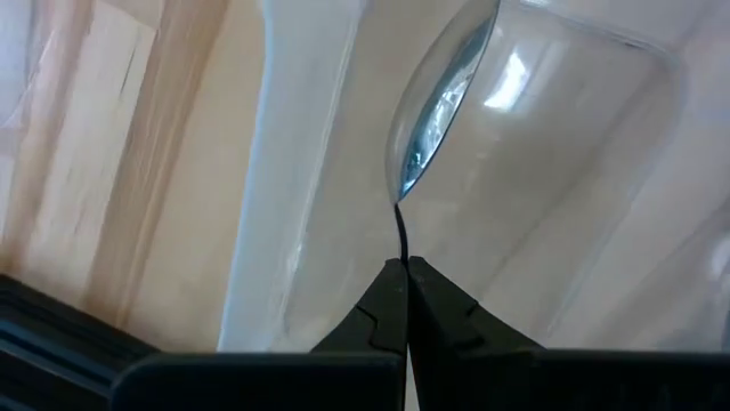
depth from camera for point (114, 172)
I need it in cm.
16.2 centimetres

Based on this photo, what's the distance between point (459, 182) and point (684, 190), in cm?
8.4 centimetres

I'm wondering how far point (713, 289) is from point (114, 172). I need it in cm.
25.9 centimetres

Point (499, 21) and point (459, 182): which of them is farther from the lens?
point (459, 182)

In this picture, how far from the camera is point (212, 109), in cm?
14.7 centimetres

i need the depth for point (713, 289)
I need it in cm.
15.1 centimetres

